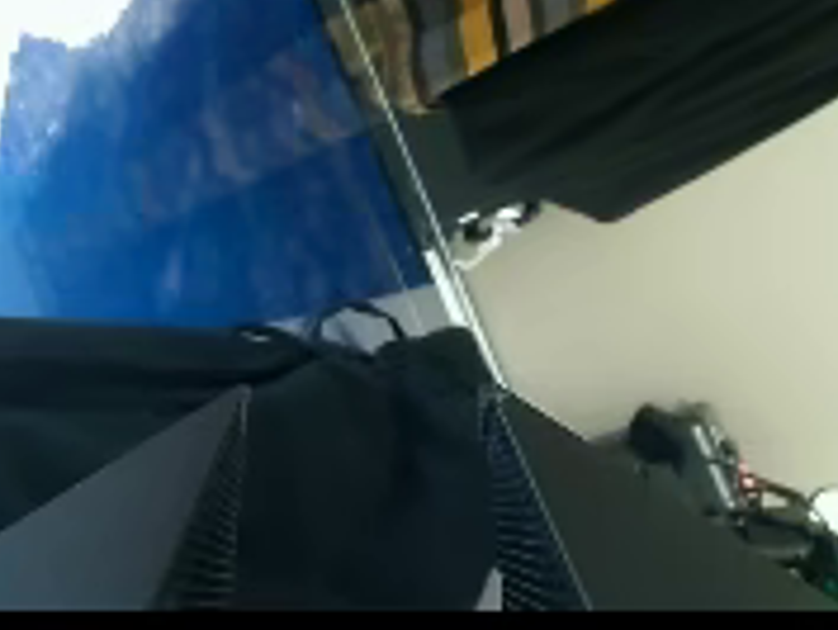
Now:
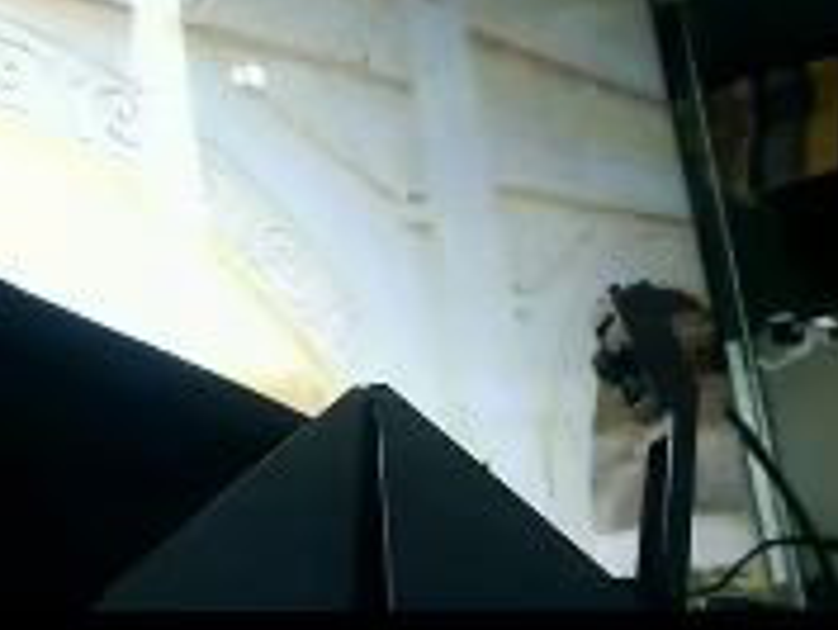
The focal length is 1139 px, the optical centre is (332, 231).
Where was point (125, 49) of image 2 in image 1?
out of view
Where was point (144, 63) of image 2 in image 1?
out of view
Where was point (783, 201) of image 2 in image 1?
[451, 102]
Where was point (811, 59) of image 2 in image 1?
out of view
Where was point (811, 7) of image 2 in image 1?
out of view
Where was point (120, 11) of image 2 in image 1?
out of view
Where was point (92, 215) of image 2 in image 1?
out of view
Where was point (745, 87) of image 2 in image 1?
out of view
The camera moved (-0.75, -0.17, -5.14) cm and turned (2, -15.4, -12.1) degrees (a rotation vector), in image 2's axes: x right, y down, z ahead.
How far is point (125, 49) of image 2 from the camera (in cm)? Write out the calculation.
In image 1: out of view, so can't triangulate
Depth ≈ 53.0 cm
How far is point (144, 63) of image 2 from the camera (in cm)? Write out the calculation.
In image 1: out of view, so can't triangulate
Depth ≈ 53.7 cm
